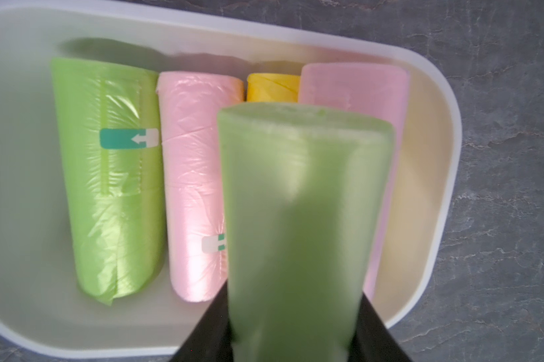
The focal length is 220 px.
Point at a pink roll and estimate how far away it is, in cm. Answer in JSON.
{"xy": [193, 94], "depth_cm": 11.9}
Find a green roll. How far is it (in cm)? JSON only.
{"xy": [107, 105], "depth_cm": 11.3}
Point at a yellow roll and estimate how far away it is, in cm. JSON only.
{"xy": [270, 87], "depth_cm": 12.5}
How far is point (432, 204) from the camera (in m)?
0.137
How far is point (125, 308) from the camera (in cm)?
13.5
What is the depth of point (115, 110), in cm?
11.5
